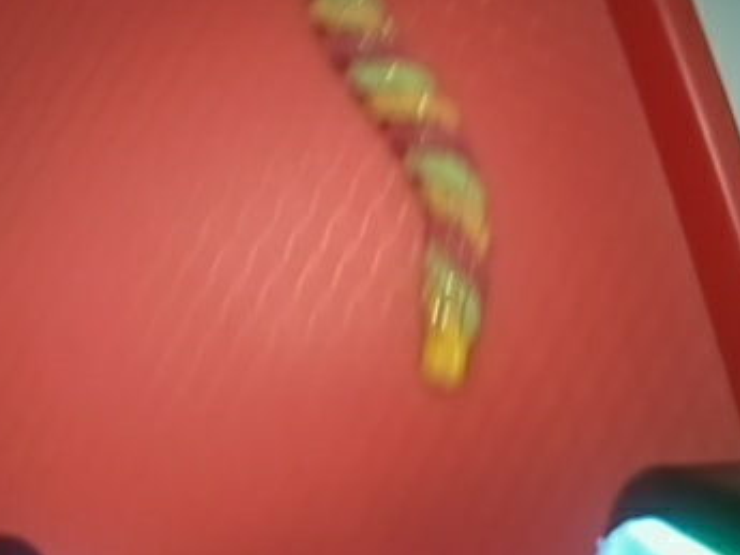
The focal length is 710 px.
Operator: Range to the spot at (43, 348)? Report lengths in metres. Digits only.
Robot: 0.211
Operator: what's the real distance the spot at (35, 178) to the spot at (43, 348)
Report lengths in metres. Digits only.
Robot: 0.053
Operator: From this vantage point, how far off is the spot at (35, 178)? Report lengths in metres. Digits only.
Robot: 0.217
Operator: Please report the distance between the lens and the spot at (625, 7). Report lengths in metres. Digits only.
Robot: 0.214
Operator: What depth would a depth sensor at the camera report for the spot at (361, 498)? Report lengths in metres. Digits only.
Robot: 0.205
